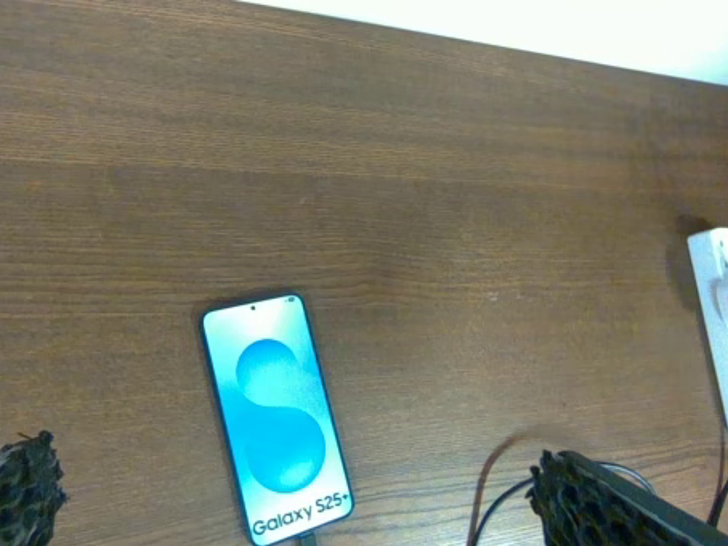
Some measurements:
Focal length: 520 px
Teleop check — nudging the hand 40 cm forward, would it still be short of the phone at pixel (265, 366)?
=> No.
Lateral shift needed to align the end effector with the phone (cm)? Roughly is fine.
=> Left: 3 cm.
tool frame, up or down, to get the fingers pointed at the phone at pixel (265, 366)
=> Down.
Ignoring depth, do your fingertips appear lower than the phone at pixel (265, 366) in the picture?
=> Yes.
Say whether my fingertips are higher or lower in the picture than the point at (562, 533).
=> Higher.
